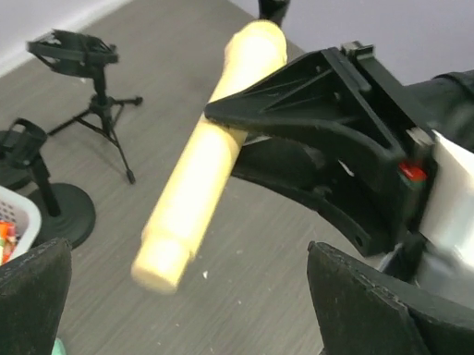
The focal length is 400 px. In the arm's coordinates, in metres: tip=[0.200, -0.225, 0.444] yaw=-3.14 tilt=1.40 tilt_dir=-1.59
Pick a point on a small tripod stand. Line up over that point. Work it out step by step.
Small tripod stand: at (76, 54)
Spot straight below the gripper: (176, 289)
Offset right in the image ≈ -0.101 m
Offset up in the image ≈ 0.257 m
Image right, in the arm's axes = (cos(yaw), sin(yaw)) = (cos(-3.14), sin(-3.14)) = (-1.000, -0.002)
Image up, in the arm's axes = (-sin(yaw), cos(yaw)) = (0.002, -1.000)
Move = offset right × image right + offset up × image up = -0.101 × (-1.000, -0.002) + 0.257 × (0.002, -1.000) = (0.102, -0.257) m
New position = tip + move = (0.200, -0.225) + (0.102, -0.257) = (0.302, -0.482) m
Distance to move = √(0.102² + (-0.257)²) = 0.277 m
Lined up before moving (within 0.02 m)? 0.277 ≥ 0.02, so no
